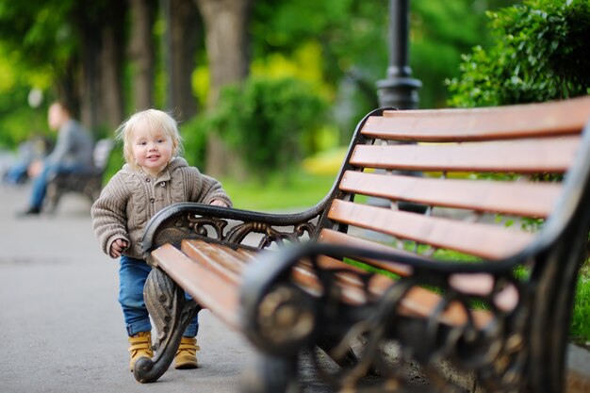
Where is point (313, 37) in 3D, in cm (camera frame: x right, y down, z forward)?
(65, -563, 3269)

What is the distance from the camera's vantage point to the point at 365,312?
8.42 feet

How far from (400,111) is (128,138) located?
131 centimetres

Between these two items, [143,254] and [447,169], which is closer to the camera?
[447,169]

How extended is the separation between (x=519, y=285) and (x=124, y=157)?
2.50m

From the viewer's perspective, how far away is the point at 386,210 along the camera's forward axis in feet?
12.5

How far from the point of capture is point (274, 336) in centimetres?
244

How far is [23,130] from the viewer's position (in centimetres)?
6500

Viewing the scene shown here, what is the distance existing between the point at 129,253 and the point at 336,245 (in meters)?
2.09

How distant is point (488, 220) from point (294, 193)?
5.50m

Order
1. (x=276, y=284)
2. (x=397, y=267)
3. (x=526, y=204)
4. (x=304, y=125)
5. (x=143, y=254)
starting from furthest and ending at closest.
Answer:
(x=304, y=125) > (x=143, y=254) > (x=397, y=267) > (x=526, y=204) > (x=276, y=284)

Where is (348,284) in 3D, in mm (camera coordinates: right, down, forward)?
(174, 286, 3021)

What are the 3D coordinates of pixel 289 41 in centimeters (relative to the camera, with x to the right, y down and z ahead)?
(-17, -508, 3041)

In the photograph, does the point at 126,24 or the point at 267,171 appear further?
the point at 126,24

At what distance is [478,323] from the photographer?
2.70 meters

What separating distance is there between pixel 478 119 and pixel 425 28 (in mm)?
30960

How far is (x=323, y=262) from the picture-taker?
3762 millimetres

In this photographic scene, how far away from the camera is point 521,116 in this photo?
307 centimetres

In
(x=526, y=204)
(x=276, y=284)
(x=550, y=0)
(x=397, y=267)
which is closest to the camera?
(x=276, y=284)

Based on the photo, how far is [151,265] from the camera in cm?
411

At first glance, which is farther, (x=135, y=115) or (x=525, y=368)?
(x=135, y=115)

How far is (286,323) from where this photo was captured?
97.0 inches

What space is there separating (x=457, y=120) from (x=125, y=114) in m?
26.5
